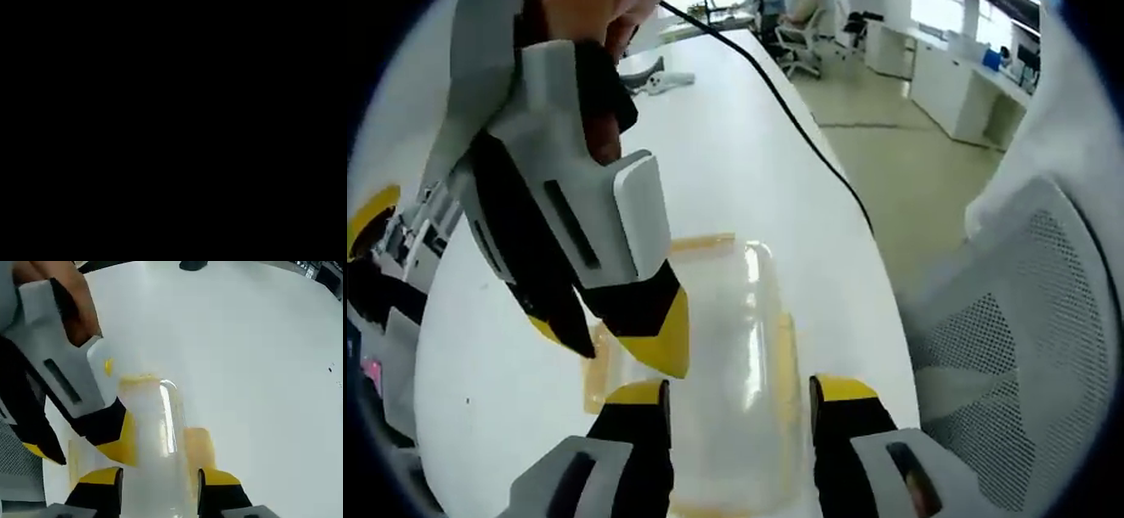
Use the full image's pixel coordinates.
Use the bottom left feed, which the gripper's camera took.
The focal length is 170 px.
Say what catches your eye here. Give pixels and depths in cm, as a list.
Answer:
- container (157, 424): 22.1 cm
- black mouse (192, 263): 38.0 cm

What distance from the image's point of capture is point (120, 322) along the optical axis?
0.300m

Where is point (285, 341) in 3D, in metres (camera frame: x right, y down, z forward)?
(0.240, -0.097, 0.284)

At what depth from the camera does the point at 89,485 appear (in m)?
0.070

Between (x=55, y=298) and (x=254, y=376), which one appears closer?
(x=55, y=298)

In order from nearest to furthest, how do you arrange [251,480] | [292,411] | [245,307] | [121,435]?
[121,435], [251,480], [292,411], [245,307]

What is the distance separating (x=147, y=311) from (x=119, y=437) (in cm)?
28.8

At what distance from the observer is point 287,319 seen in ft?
1.030

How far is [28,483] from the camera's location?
0.161 meters

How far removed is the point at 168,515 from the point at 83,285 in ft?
0.793

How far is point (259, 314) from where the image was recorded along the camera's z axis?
0.314 metres

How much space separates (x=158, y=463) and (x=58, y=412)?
0.578 ft

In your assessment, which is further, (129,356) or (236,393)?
(129,356)

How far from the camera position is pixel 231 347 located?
273 mm

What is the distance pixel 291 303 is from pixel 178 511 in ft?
1.791

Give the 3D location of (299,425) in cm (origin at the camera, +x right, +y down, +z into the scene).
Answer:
(21.0, 5.9, 21.3)

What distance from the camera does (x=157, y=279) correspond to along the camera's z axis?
367mm

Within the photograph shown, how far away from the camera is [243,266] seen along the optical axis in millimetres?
426
